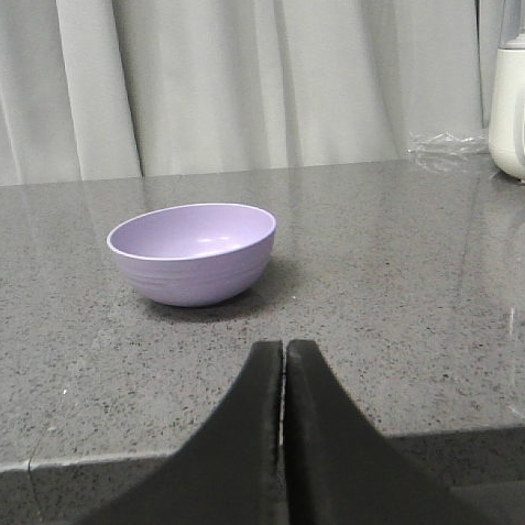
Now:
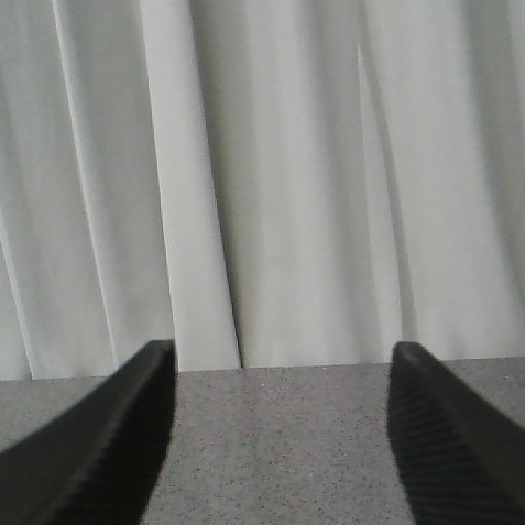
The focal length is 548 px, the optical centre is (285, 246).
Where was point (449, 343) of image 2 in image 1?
[326, 152]
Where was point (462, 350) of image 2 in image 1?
[337, 157]
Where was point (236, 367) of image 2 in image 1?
[138, 180]
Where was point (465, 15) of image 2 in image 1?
out of view
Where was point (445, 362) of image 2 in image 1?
[322, 169]
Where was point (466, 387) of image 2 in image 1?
on the gripper
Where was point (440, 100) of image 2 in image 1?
out of view
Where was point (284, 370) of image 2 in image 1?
[183, 180]
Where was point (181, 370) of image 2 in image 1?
[85, 185]
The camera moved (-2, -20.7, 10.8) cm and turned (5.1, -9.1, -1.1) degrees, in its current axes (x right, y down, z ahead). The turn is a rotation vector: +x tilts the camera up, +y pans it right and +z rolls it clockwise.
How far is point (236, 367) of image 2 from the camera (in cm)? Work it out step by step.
In image 1: (138, 180)
Lens distortion: small
Corrected for the turn = (138, 180) rotated by (-5.1, 9.1, 1.1) degrees = (230, 228)
Parallax in y = 228 − 367 = -139 px
Pixels from centre = 228 − 246 = -18 px
Depth = (focal length × move down − pixels from centre × move ahead) ÷ parallax = (548 × (-20.7) − (-18) × 10.8) ÷ (-139) = (-11343.6 − (-194.4)) ÷ (-139) = -11149.2 ÷ (-139) = 80.2 cm
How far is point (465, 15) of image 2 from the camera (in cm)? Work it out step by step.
In image 1: out of view, so can't triangulate
Depth by eye ≈ 67.5 cm
